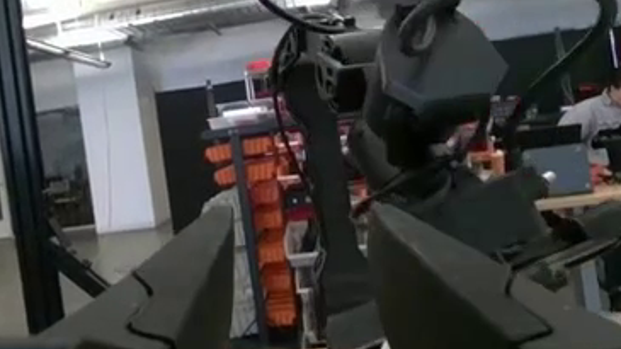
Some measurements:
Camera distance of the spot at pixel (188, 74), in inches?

193.2 in

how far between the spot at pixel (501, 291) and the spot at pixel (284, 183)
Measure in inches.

105.5 in

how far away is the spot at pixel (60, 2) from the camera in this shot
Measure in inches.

168.2 in

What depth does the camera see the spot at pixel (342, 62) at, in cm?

37.6 cm

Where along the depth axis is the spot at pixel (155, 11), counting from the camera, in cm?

459.7 cm

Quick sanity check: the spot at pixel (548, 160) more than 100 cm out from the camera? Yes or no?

yes

